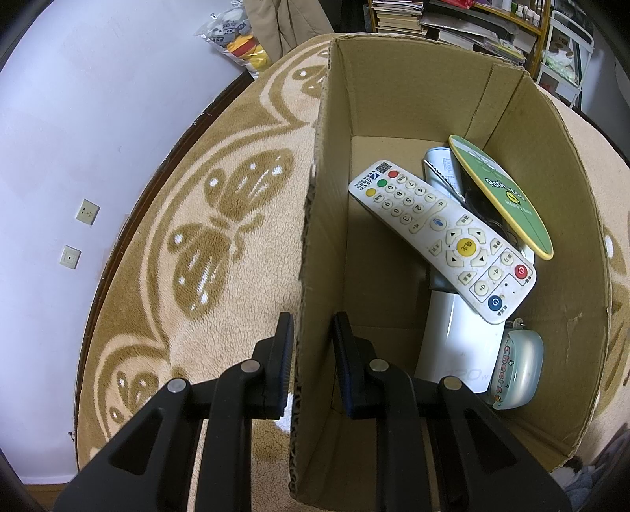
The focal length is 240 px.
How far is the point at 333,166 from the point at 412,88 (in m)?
0.10

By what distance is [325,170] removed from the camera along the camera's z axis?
9.3 cm

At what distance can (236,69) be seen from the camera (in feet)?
2.87

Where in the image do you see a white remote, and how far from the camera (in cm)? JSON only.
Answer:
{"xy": [441, 240], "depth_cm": 12.3}

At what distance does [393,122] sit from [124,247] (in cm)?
113.2

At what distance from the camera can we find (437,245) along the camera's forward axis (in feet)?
0.41

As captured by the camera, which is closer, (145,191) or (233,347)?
(233,347)

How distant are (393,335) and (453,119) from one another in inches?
7.06

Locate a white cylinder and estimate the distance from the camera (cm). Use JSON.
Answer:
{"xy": [441, 166], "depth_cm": 15.3}

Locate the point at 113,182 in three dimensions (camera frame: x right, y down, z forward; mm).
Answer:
(-796, -302, 697)

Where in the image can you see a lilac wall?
(99, 99)

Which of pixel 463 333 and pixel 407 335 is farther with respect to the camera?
pixel 407 335

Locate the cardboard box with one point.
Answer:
(567, 221)

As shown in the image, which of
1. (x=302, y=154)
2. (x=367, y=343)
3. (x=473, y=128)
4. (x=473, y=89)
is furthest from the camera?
(x=302, y=154)

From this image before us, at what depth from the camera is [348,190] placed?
179 mm

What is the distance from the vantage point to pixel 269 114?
10.73 inches

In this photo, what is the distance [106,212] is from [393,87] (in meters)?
1.08

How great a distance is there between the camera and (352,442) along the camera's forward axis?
144 millimetres

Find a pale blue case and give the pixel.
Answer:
(520,366)

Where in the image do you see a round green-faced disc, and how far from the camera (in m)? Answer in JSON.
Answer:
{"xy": [500, 197], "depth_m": 0.104}

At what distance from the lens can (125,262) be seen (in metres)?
0.27

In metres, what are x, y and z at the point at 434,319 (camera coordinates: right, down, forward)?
(0.068, 0.035, 0.121)

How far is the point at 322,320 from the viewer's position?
99 mm
